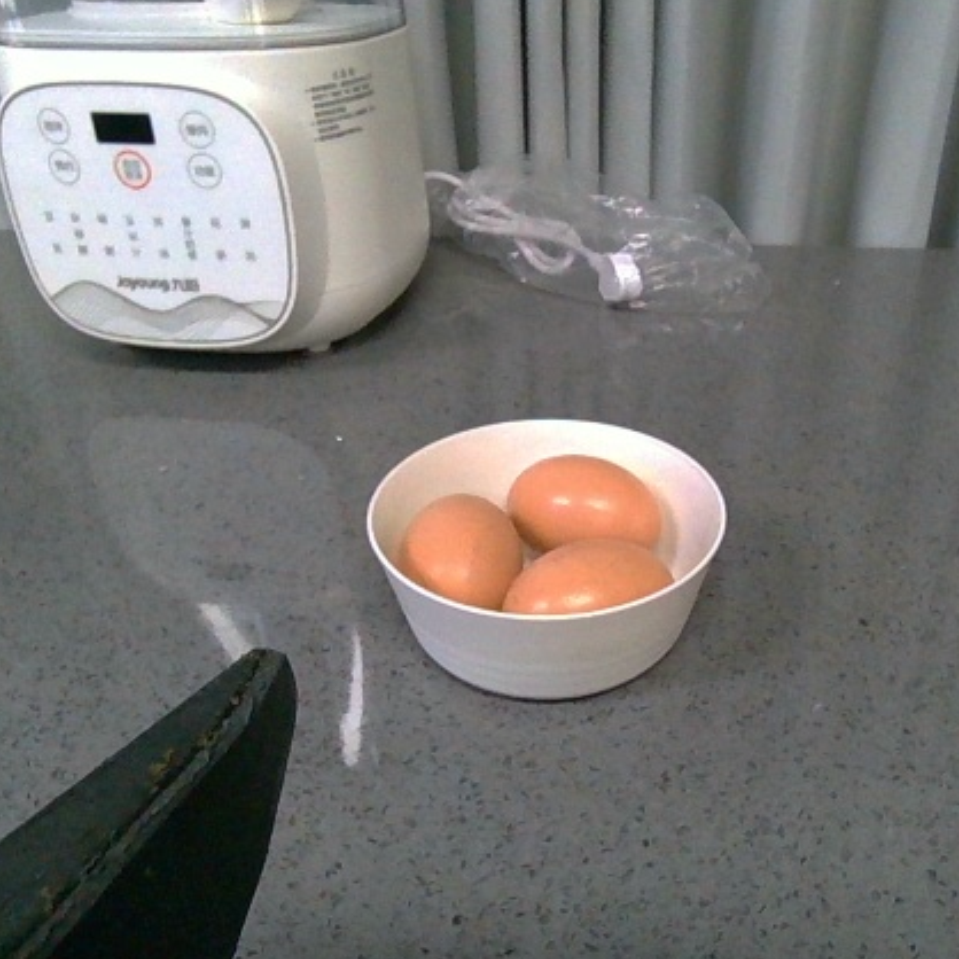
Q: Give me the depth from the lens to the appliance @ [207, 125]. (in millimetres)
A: Depth: 426mm.
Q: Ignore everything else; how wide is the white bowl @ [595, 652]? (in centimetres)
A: Somewhere near 10.8cm.
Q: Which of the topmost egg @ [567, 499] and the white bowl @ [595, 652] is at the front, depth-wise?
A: The closer one is the white bowl.
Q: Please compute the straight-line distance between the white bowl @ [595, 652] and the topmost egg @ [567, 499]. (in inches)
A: It comes to 2.8in.
